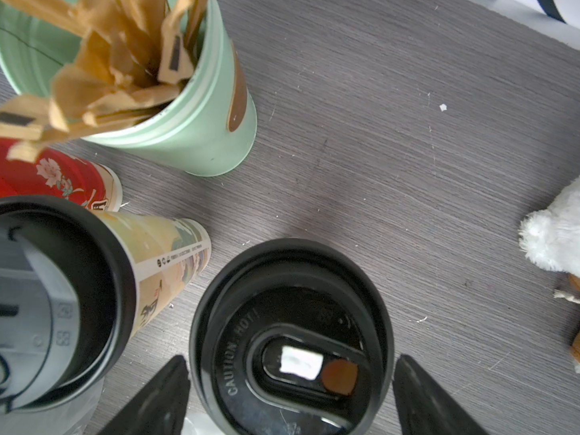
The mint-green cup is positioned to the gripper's left.
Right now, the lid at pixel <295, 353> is 0.4 in from the gripper tips.
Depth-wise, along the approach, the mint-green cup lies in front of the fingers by 4.1 in.
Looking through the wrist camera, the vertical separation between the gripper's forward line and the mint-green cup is 2.1 in up.
